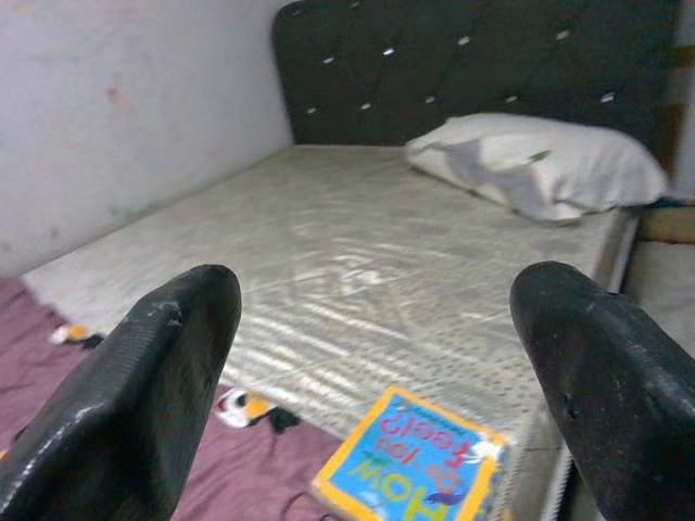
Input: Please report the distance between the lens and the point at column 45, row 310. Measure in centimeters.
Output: Looks like 92.1 centimeters.
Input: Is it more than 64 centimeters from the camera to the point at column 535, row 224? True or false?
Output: true
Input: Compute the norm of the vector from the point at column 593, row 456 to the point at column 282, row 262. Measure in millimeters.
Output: Best guess: 952 millimeters.
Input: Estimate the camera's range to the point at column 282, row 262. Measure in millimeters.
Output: Depth: 1005 millimeters.
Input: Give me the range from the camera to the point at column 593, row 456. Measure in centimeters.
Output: 7.3 centimeters.
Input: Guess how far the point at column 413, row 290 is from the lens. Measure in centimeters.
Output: 82.9 centimeters, roughly.
